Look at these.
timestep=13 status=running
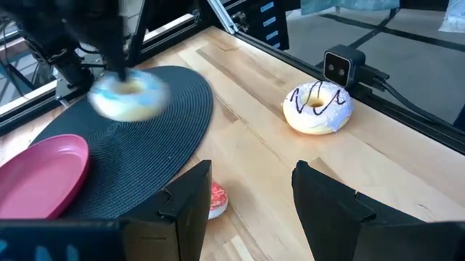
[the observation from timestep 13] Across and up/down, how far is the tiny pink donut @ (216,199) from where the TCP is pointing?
2.9 cm left / 9.7 cm down
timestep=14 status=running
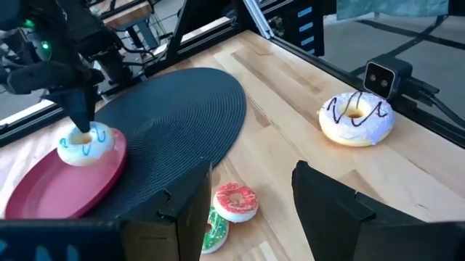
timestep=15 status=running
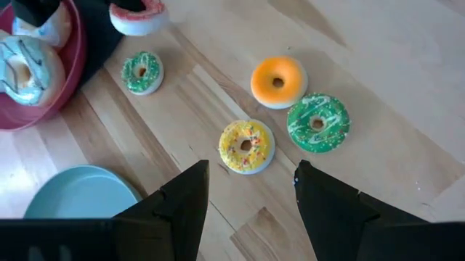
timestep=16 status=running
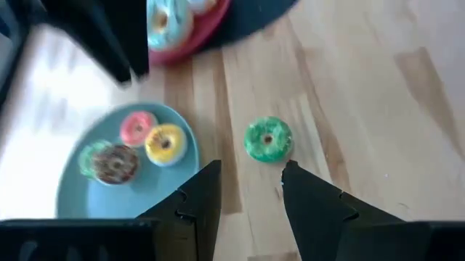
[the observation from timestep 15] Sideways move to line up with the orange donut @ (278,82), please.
2.9 cm right
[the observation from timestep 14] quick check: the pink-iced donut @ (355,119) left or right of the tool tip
right
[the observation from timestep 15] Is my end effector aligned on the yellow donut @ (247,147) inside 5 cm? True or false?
true
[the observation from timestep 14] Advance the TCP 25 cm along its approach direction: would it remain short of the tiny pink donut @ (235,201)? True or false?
false
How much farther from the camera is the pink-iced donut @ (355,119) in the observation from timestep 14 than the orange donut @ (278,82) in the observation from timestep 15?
7.0 cm
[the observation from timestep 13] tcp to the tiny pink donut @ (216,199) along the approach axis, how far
11.4 cm
